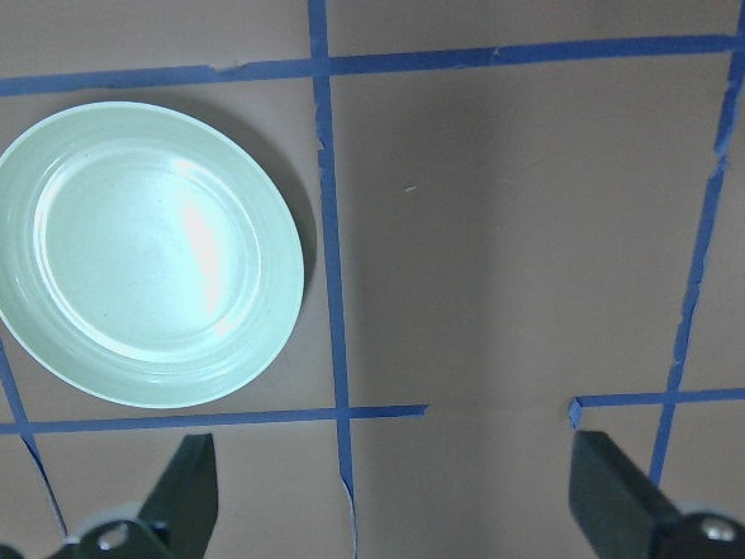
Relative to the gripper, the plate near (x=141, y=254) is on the left.
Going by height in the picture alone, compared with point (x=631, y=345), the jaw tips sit lower.
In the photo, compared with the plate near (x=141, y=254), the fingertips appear lower.
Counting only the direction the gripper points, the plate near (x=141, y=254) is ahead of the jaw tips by 22.4 cm.
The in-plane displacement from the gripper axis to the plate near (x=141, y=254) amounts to 14.9 cm to the left and 2.3 cm up.
